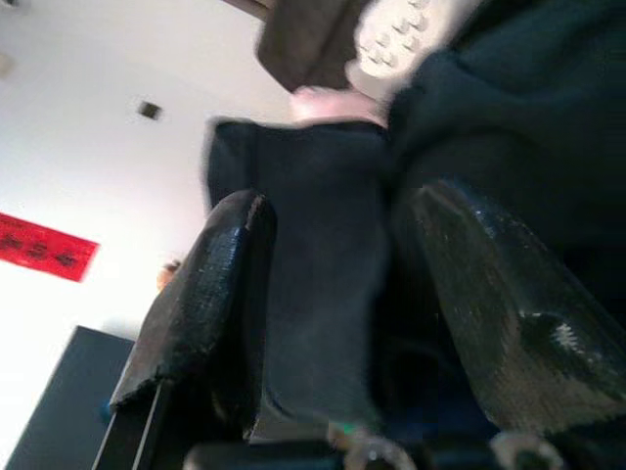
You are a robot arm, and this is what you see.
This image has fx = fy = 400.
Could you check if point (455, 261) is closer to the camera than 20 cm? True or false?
True.
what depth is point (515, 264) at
Roughly 6.4 cm.
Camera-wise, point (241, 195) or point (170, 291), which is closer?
Point (170, 291).
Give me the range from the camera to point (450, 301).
Roughly 8.4 cm.
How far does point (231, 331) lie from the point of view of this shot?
Roughly 5.9 cm.
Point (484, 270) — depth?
Roughly 6.9 cm.
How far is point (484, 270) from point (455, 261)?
Roughly 1.1 cm.
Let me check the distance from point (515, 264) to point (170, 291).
Roughly 5.6 cm.
